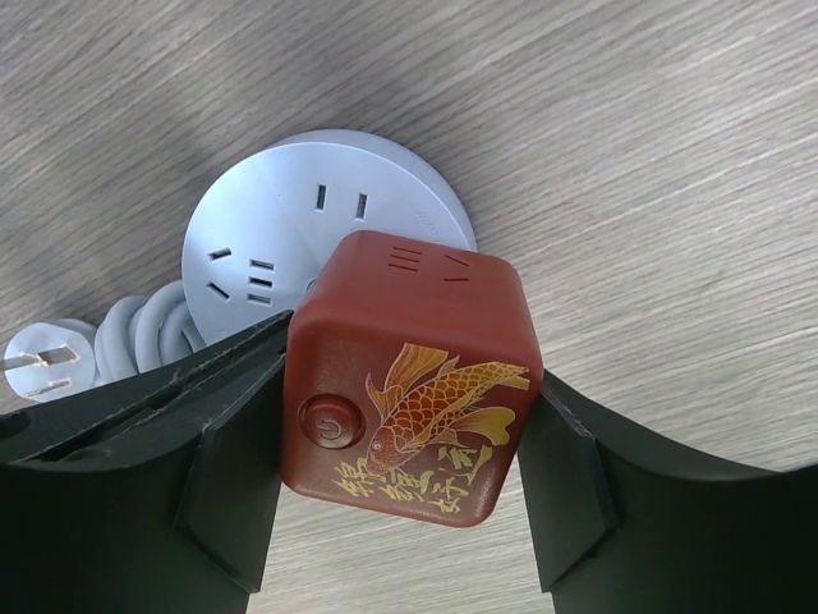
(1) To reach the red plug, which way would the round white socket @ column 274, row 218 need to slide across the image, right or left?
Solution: right
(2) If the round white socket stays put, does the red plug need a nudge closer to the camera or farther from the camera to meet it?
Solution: farther
